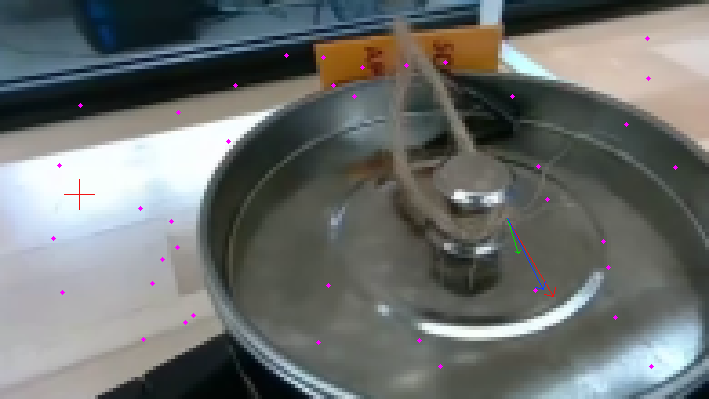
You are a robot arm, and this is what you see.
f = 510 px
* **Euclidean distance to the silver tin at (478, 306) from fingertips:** 1 inch
